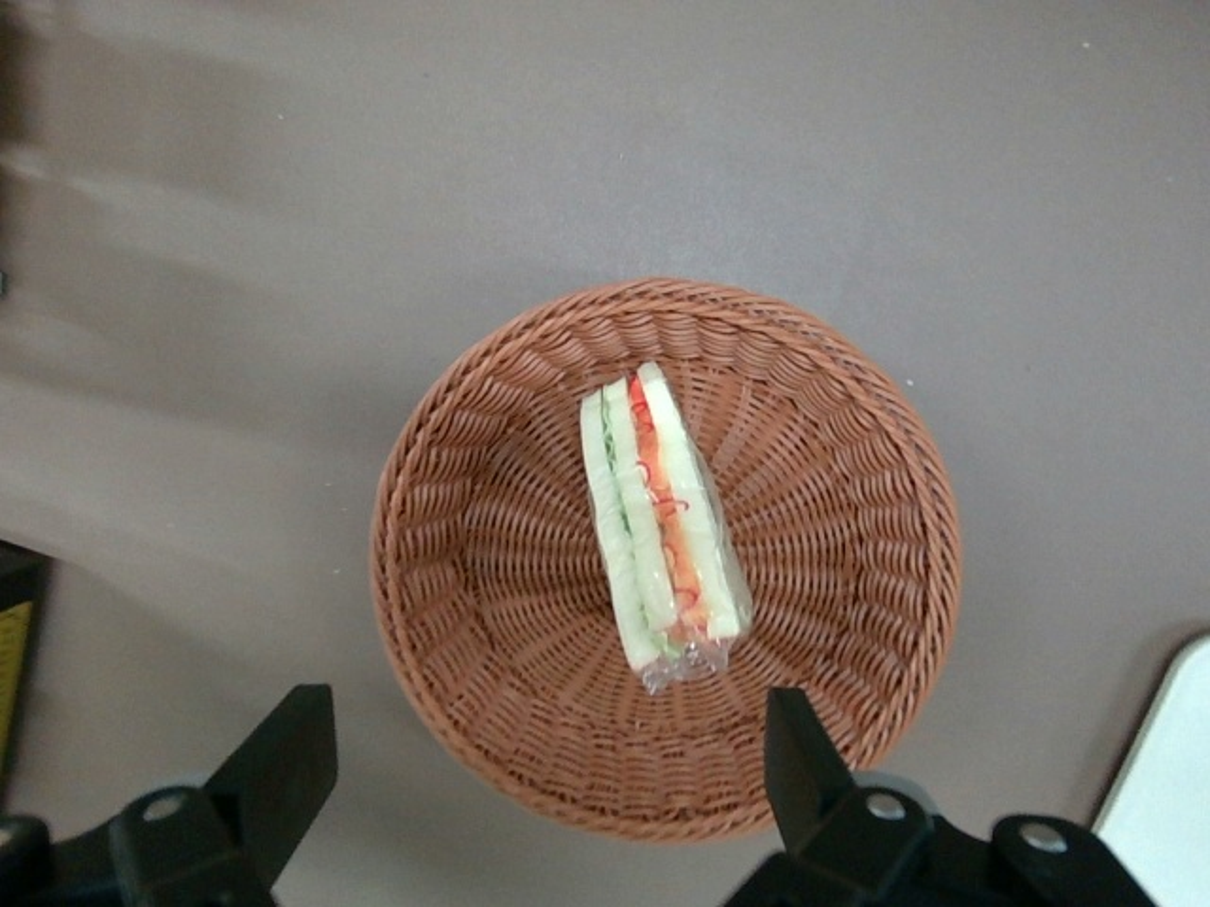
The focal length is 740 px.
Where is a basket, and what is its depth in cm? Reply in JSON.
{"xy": [471, 567], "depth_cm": 41.7}
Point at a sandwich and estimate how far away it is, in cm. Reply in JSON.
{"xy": [656, 524], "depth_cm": 31.3}
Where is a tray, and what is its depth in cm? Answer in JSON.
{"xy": [1163, 804], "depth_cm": 42.3}
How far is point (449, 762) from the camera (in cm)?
45.1
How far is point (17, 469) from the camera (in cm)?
43.7
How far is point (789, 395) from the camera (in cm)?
38.5
